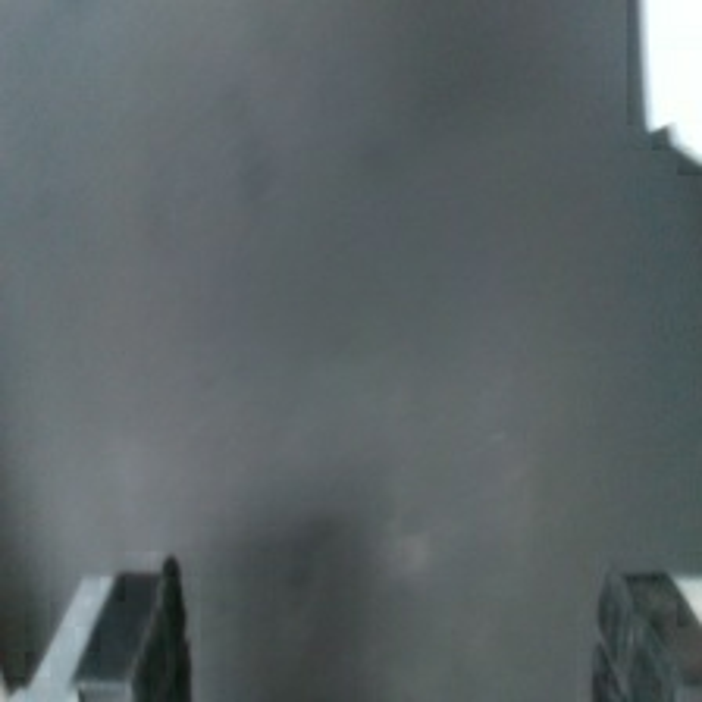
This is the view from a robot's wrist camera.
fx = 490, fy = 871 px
Question: How distant is the surface at 546,151 from the surface at 61,534?
Answer: about 14.3 cm

Question: The surface at 173,383 — depth?
Answer: about 13.1 cm

Question: Which has the larger depth value, the surface at 79,534 or the surface at 252,64?
Answer: the surface at 79,534

Question: Between the surface at 669,571 and the surface at 173,383, what's the distance?
Answer: about 15.3 cm

